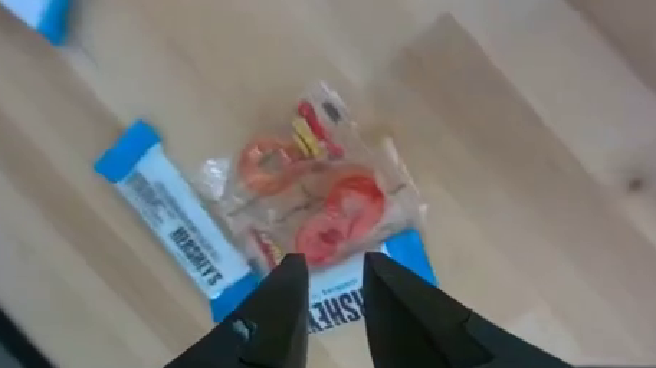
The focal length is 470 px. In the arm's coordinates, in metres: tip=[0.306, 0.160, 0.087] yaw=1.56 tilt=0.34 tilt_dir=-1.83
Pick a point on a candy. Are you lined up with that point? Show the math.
Candy: pixel (331, 204)
Spot straight below the gripper: (398, 186)
Gap right in the picture ≈ -0.026 m
Gap up in the picture ≈ -0.009 m
Picture right, in the arm's axes = (cos(yaw), sin(yaw)) = (cos(1.56), sin(1.56)) = (0.011, 1.000)
Picture up, in the arm's axes = (-sin(yaw), cos(yaw)) = (-1.000, 0.011)
Move = gap right · picture right + gap up · picture up = -0.026 · (0.011, 1.000) + (-0.009) · (-1.000, 0.011) = (0.009, -0.026) m
Goal = tip + move = (0.306, 0.160) + (0.009, -0.026) = (0.315, 0.134) m
Distance to move = √(0.009² + (-0.026)²) = 0.028 m
Lined up (within 0.02 m)? 0.028 ≥ 0.02, so no
